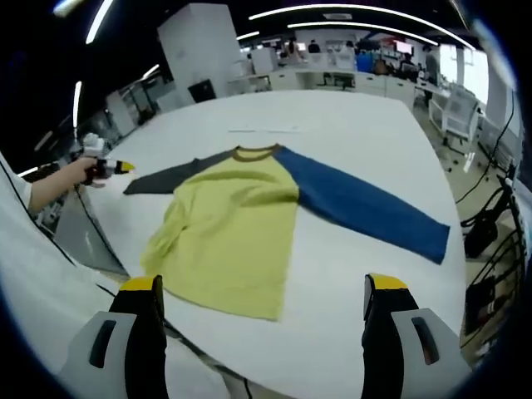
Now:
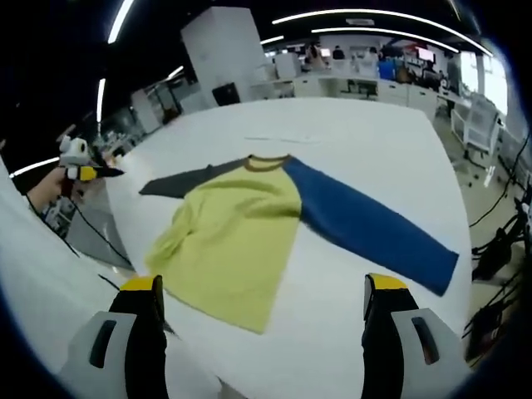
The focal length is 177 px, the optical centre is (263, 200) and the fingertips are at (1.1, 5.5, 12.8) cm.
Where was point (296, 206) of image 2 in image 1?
[293, 191]
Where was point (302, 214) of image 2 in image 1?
[300, 198]
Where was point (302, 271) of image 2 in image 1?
[309, 254]
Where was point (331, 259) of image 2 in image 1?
[335, 240]
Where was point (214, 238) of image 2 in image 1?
[211, 232]
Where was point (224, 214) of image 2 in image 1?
[220, 206]
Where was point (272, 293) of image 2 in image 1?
[280, 280]
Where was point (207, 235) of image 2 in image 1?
[202, 229]
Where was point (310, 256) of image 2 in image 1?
[314, 238]
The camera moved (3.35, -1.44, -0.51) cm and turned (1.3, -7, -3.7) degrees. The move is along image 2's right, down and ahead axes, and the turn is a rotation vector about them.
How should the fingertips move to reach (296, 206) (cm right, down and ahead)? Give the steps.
In image 1: (293, 191)
Lens distortion: small
Corrected for the turn = (293, 191) rotated by (-1.3, 7, 3.7) degrees = (316, 198)
Shift in x = 316 − 296 = 20 px
Pixels from centre = 316 − 263 = 53 px
Depth = (focal length × move right − pixels from centre × move ahead) / shift = (177 × 3.35 − 53 × (-0.51)) / 20 = (592.95 − (-27.03)) / 20 = 619.98 / 20 = 31.0 cm
Right of the camera = (x − centre x) × depth / focal length = (296 − 263) × 31.0 / 177 = 5.8 cm
Down from the camera = (y − centre y) × depth / focal length = (206 − 200) × 31.0 / 177 = 1.1 cm
From the fingertips = (right, down, depth) − fingertips = (5.8, 1.1, 31.0) − (1.1, 5.5, 12.8) = (4.7, -4.4, 18.2) cm
Between the fingers? no
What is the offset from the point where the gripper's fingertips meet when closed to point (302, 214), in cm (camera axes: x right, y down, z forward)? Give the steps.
In image 1: (300, 198)
Lens distortion: small
Corrected for the turn = (300, 198) rotated by (-1.3, 7, 3.7) degrees = (323, 205)
Shift in x = 323 − 302 = 21 px
Pixels from centre = 323 − 263 = 60 px
Depth = (focal length × move right − pixels from centre × move ahead) / shift = (177 × 3.35 − 60 × (-0.51)) / 21 = (592.95 − (-30.6)) / 21 = 623.55 / 21 = 29.7 cm
Right of the camera ≈ 6.8 cm
Down from the camera ≈ 2.4 cm
From the fingertips = (right, down, depth) − fingertips = (6.8, 2.4, 29.7) − (1.1, 5.5, 12.8) = (5.7, -3.1, 16.9) cm
Between the fingers? no
